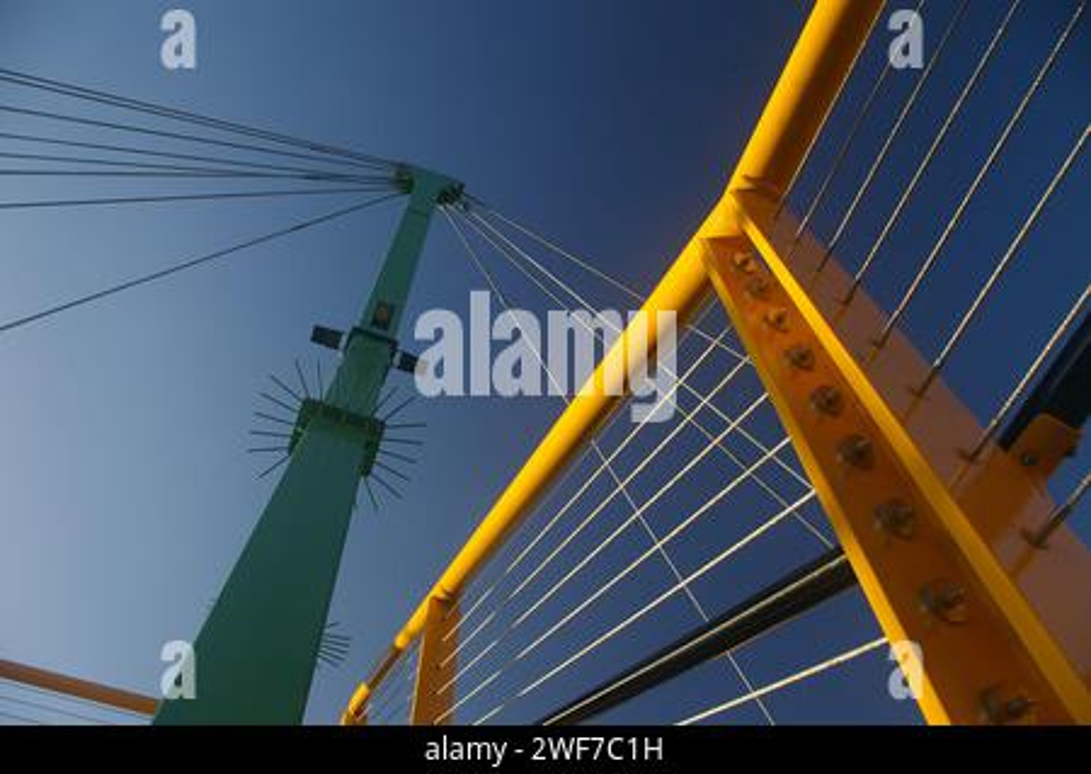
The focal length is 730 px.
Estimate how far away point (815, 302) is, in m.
1.592
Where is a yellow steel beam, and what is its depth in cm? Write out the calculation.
Position in the image: (435, 666)
Edges: (427, 724), (444, 600)
Apparent size = √((444 − 427)² + (724 − 600)²) = 125 px
Actual size ≈ 61.2 cm
Depth = focal length × actual size / apparent size = 730 × 61.2 / 125 = 357.4 cm
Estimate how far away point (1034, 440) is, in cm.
125.6
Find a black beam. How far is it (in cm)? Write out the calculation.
Position in the image: (718, 636)
Edges: (539, 724), (849, 566)
Apparent size = √((849 − 539)² + (724 − 566)²) = 348 px
Actual size ≈ 88.3 cm
Depth = focal length × actual size / apparent size = 730 × 88.3 / 348 = 185.2 cm
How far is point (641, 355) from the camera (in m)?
2.497
